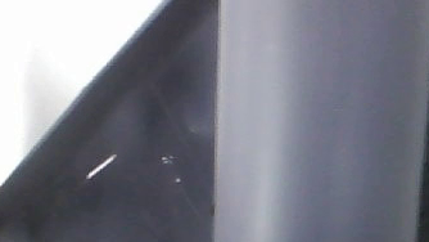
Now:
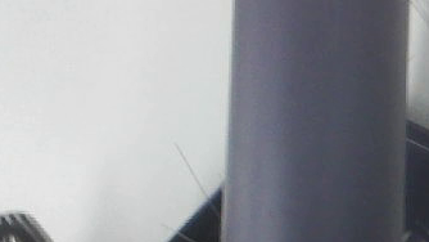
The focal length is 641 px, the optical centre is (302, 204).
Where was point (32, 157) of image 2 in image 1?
out of view
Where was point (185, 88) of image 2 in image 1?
out of view
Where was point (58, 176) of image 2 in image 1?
out of view
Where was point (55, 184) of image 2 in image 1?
out of view
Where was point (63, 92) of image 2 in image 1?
out of view
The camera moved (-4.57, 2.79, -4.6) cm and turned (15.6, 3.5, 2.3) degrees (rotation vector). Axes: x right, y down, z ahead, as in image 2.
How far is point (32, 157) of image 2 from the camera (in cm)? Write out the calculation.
Match in image 1: out of view, so can't triangulate
Depth by eye ≈ 35.3 cm
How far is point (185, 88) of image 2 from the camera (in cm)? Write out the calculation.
Match in image 1: out of view, so can't triangulate
Depth by eye ≈ 30.0 cm
